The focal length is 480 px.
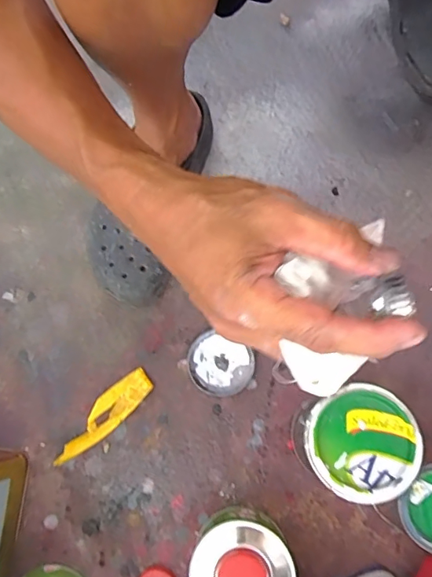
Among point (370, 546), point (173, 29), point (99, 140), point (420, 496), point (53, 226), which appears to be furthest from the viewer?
point (53, 226)

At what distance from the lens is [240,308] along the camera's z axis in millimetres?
237

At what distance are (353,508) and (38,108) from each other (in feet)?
1.640

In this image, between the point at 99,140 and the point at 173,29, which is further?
the point at 173,29

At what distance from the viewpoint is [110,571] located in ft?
1.721

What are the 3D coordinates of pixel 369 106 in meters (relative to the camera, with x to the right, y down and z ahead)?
(0.199, -0.237, 0.640)

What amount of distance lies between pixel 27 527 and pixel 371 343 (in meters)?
0.495

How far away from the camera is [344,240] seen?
24.8 cm

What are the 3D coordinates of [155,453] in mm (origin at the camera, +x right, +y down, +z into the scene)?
(-70, 192, 548)

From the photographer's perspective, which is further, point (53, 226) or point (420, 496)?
point (53, 226)

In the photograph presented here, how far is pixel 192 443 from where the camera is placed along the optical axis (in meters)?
0.546

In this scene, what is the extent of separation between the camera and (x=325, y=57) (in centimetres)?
65.8

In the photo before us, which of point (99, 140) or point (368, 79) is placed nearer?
point (99, 140)

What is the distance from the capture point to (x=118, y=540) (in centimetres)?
52.8

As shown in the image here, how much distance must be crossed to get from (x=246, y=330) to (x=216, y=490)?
35.5 centimetres

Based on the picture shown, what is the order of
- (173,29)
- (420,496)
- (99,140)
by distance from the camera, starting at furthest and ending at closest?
1. (420,496)
2. (173,29)
3. (99,140)

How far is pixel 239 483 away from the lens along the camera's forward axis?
0.538 metres

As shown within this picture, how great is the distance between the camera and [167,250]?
0.268 m

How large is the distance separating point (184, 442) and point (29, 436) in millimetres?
190

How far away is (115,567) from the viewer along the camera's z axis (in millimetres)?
524

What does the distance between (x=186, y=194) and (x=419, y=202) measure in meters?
0.440

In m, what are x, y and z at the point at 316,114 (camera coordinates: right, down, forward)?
(0.129, -0.227, 0.635)

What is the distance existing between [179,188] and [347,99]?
46.7 cm
